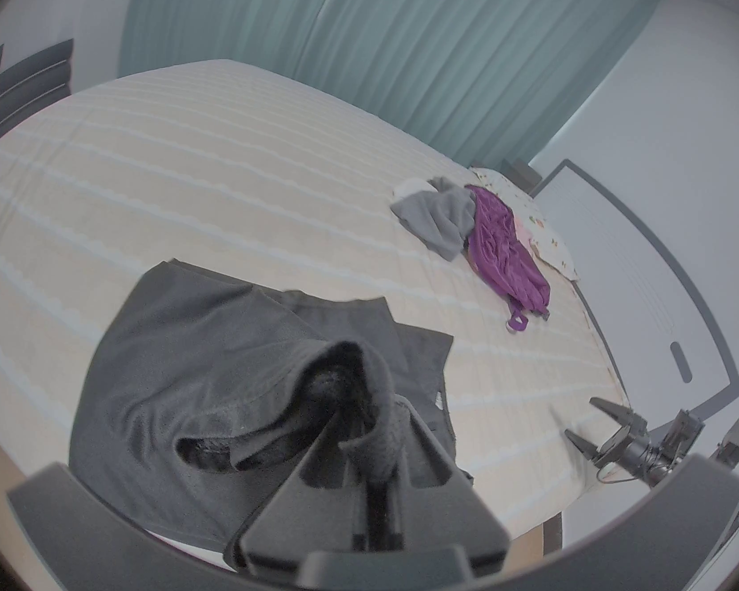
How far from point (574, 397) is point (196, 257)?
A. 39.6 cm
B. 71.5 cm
B

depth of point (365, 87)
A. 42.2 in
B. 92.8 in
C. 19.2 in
A

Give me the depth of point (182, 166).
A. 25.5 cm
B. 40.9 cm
A

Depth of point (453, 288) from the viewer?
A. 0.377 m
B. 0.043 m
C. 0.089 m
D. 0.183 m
A

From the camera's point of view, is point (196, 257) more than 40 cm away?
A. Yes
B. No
B

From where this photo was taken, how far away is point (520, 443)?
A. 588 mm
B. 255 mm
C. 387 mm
B

